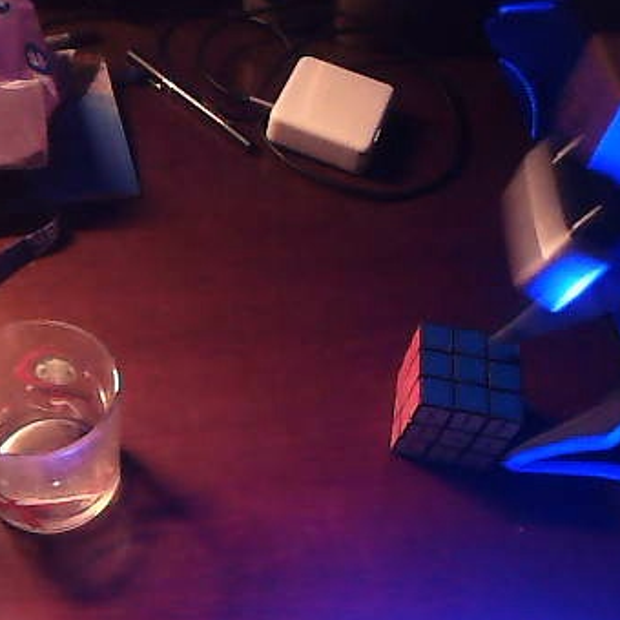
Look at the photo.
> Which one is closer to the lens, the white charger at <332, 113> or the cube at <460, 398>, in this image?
The cube.
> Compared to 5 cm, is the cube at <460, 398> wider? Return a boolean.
True
